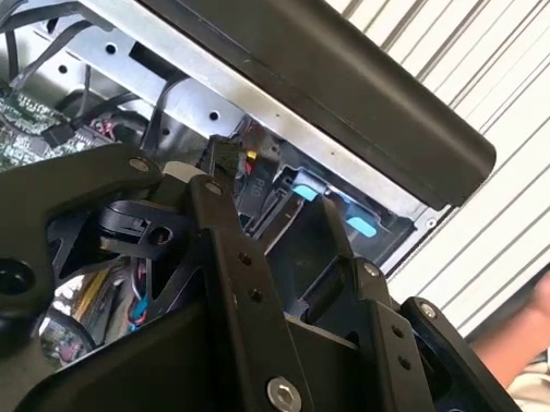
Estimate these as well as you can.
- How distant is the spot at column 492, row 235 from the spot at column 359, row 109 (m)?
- 0.322m
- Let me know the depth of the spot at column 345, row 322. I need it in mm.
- 105mm
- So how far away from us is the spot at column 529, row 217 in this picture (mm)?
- 426mm
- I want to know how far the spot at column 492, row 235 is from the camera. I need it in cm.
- 42.9cm
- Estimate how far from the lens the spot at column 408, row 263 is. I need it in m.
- 0.429m
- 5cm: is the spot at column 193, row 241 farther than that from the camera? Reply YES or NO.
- YES
